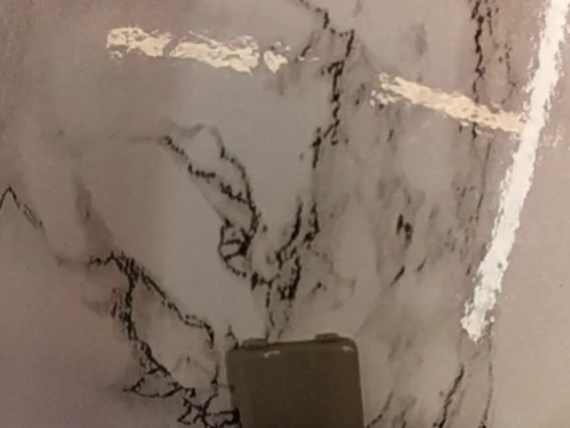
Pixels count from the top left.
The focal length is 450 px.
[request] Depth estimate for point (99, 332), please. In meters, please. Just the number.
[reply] 0.084
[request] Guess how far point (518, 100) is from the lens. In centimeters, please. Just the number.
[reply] 6.8
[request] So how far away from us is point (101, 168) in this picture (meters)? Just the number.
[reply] 0.077
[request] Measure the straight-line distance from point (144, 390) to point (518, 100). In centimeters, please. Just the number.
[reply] 9.1
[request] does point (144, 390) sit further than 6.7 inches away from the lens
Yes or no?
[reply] No
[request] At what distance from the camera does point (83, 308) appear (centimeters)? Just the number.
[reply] 8.3
